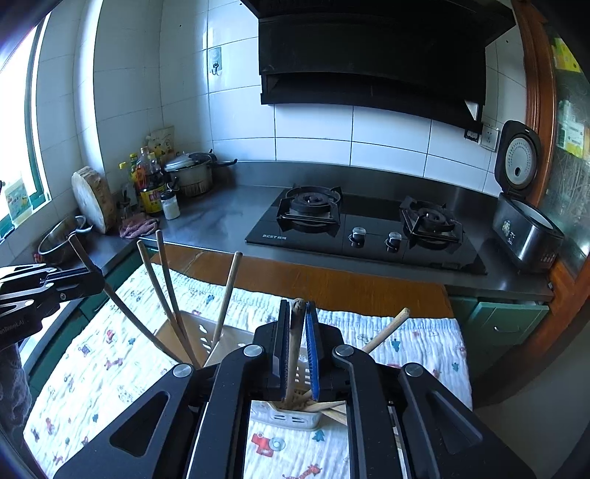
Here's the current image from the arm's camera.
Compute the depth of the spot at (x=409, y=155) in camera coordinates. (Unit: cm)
The spot at (x=409, y=155) has a depth from the camera of 79.6 cm.

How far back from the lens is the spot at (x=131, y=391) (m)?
The estimated depth of the spot at (x=131, y=391) from the camera is 0.255 m.

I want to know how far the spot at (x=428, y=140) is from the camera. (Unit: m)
The spot at (x=428, y=140) is at a depth of 0.733 m.

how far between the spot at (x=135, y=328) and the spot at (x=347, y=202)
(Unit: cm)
The distance of the spot at (x=135, y=328) from the spot at (x=347, y=202) is about 81.0 cm.

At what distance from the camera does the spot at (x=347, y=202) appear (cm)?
From the viewpoint of this photo, the spot at (x=347, y=202) is 86.1 cm away.

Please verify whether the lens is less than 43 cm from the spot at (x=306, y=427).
yes

